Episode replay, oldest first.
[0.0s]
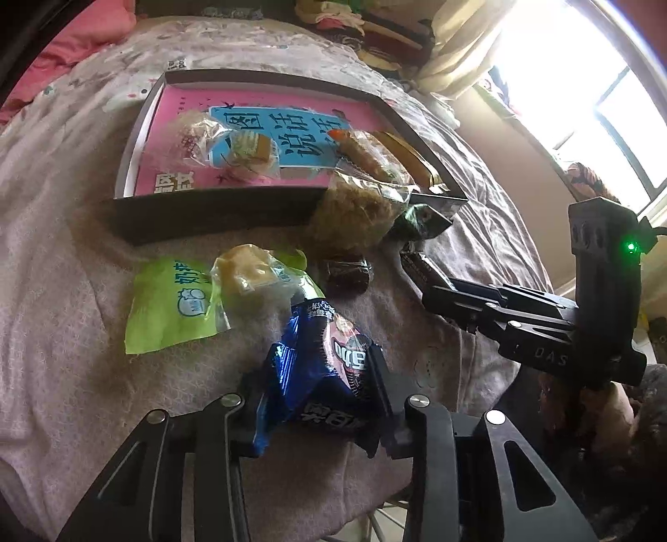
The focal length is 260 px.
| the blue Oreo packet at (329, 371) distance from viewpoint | 9 centimetres |
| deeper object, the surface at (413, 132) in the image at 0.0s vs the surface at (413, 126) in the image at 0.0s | the surface at (413, 126) in the image at 0.0s |
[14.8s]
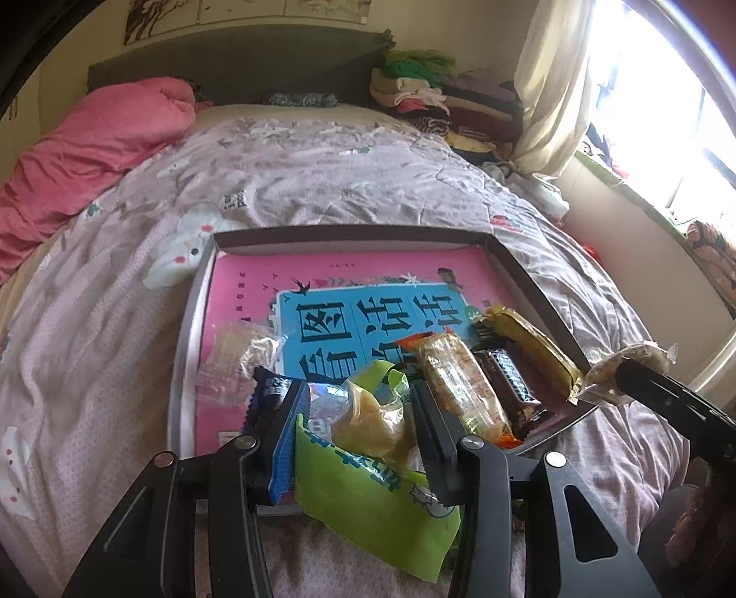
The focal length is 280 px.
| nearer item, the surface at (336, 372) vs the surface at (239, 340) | the surface at (239, 340) |
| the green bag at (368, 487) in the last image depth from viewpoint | 8 centimetres |
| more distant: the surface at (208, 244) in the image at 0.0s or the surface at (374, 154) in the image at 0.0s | the surface at (374, 154) in the image at 0.0s |
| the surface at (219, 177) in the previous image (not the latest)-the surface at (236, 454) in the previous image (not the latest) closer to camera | the surface at (236, 454) in the previous image (not the latest) |
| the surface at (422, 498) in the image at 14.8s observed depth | 8 centimetres |
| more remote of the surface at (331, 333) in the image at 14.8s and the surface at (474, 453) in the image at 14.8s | the surface at (331, 333) in the image at 14.8s |
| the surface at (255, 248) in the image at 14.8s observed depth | 25 centimetres |
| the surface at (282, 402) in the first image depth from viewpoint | 9 centimetres |
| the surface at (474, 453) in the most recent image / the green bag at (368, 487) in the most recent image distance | 4 centimetres |
